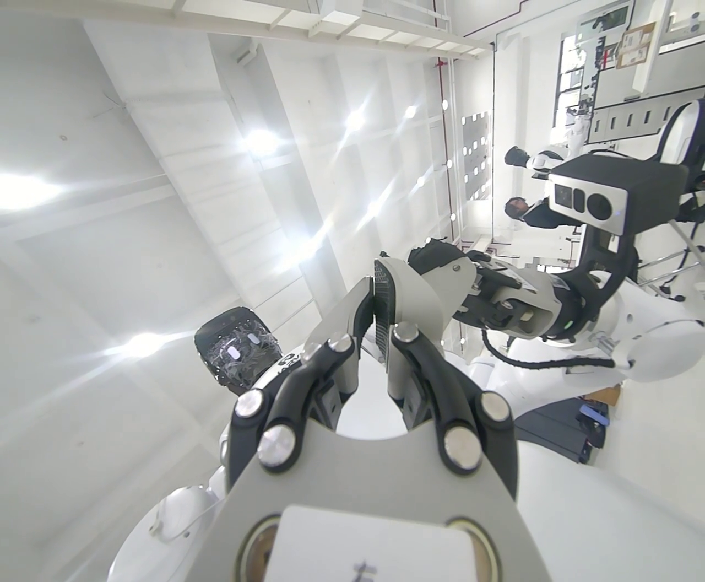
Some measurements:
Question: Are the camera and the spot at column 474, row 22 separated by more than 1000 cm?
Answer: nope

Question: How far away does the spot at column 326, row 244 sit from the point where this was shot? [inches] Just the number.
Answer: 186.1

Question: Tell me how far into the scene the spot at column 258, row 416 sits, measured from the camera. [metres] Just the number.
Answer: 0.065

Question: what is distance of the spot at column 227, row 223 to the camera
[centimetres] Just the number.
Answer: 347.2

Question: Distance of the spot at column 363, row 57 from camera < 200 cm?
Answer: nope

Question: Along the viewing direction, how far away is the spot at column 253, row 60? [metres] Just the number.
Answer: 3.455

